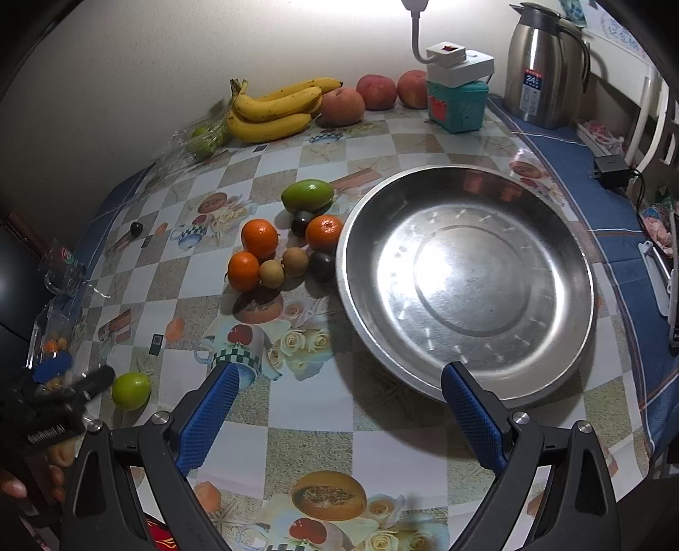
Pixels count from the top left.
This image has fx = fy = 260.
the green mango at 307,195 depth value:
10.0 inches
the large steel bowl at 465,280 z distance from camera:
8.2 inches
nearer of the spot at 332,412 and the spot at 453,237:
the spot at 332,412
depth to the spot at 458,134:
12.3 inches
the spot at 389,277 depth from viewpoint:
8.7 inches
